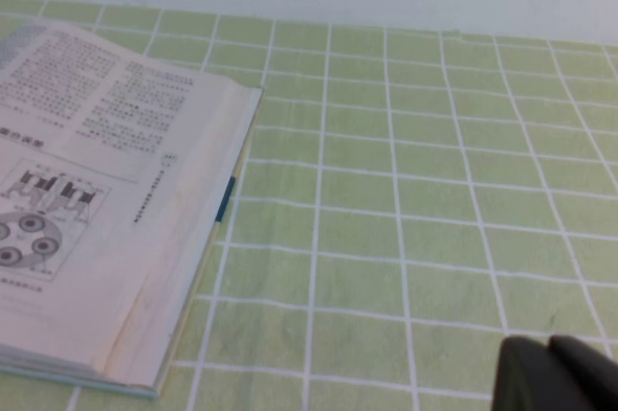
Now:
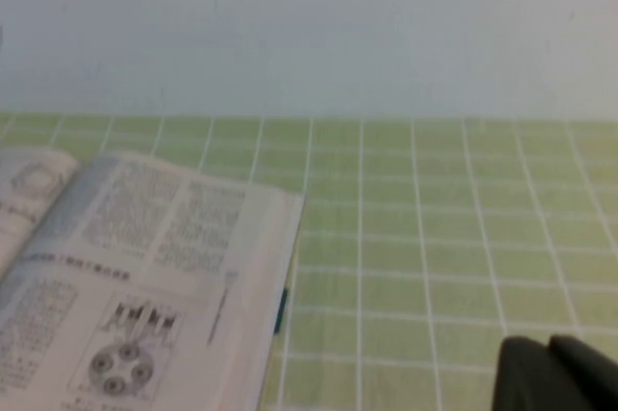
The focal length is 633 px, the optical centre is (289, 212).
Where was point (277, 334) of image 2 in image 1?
[218, 221]
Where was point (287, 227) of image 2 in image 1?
[239, 118]
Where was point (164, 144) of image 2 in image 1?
[103, 30]
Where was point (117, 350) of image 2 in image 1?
[17, 219]
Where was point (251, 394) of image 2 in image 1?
[183, 280]
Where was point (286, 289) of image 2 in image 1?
[233, 178]
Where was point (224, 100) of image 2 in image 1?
out of view
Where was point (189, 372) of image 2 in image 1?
[107, 250]
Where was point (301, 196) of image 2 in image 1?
[257, 90]
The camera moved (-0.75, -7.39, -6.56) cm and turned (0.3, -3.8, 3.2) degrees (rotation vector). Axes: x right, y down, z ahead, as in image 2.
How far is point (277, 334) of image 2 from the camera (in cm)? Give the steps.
Match in image 1: (218, 221)
Lens distortion: small
Without the rotation = (218, 221) rotated by (-0.3, 3.8, -3.2) degrees = (261, 227)
Parallax in y = 227 - 334 = -107 px
Pixels from centre = 227 - 212 = 15 px
Depth = (focal length · move down - pixels from centre · move ahead) / parallax = (633 · (-7.39) - 15 · (-6.56)) / (-107) = (-4677.87 - (-98.4)) / (-107) = -4579.47 / (-107) = 42.8 cm
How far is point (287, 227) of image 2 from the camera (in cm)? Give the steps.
Match in image 1: (239, 118)
Lens distortion: small
Without the rotation = (239, 118) rotated by (-0.3, 3.8, -3.2) degrees = (276, 123)
Parallax in y = 123 - 227 = -104 px
Pixels from centre = 123 - 212 = -89 px
Depth = (focal length · move down - pixels from centre · move ahead) / parallax = (633 · (-7.39) - (-89) · (-6.56)) / (-104) = (-4677.87 - 583.84) / (-104) = -5261.71 / (-104) = 50.6 cm
